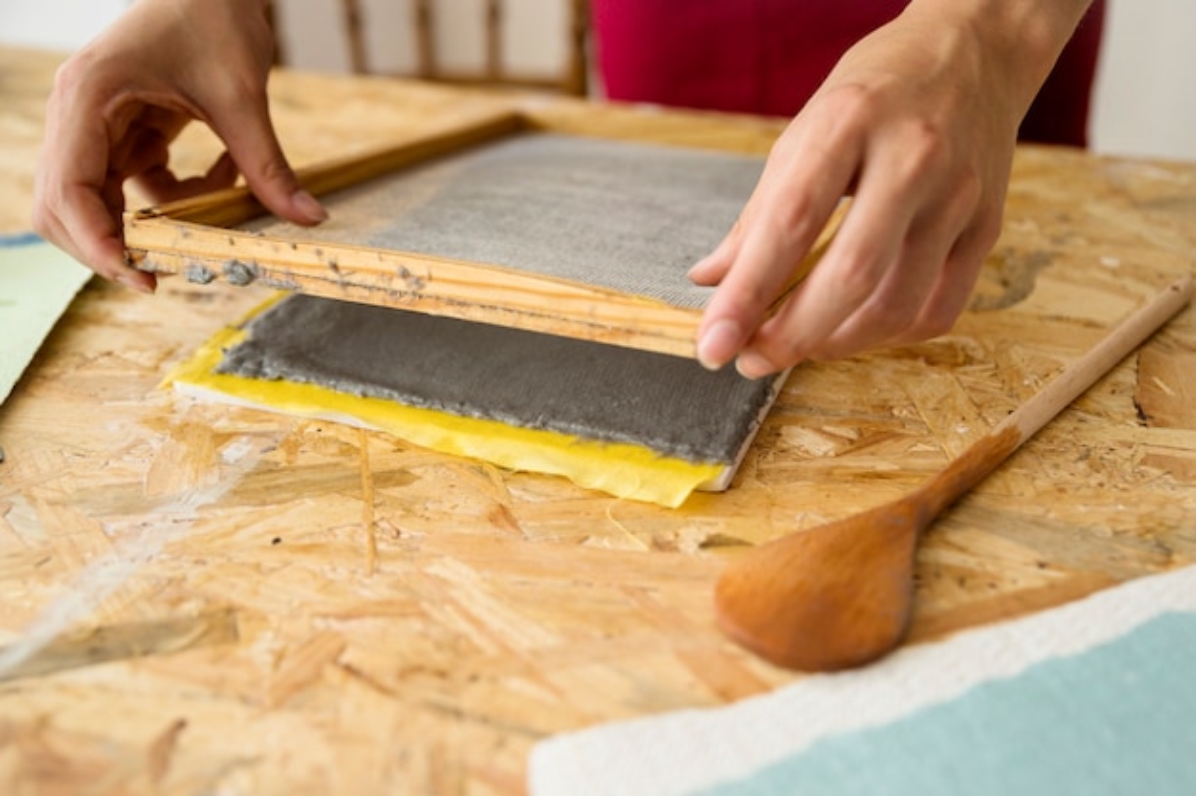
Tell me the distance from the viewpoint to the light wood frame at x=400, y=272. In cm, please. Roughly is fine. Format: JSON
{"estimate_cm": 56}
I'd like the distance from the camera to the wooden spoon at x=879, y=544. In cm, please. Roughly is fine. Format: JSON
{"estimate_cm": 53}
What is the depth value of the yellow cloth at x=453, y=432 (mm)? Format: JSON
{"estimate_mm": 598}
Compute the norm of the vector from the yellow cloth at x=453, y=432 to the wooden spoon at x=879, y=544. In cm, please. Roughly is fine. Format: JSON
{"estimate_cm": 17}
